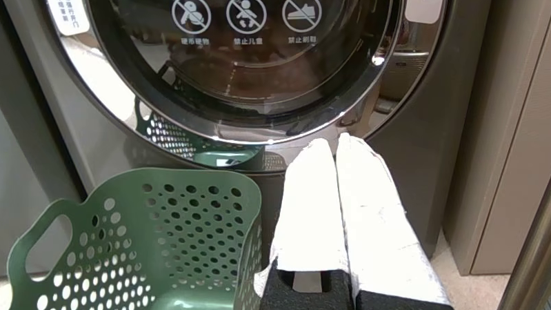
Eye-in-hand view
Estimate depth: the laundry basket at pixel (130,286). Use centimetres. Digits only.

81.4

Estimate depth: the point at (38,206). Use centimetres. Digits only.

86.4

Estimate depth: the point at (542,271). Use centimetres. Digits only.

35.7

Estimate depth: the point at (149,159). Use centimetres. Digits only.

76.2

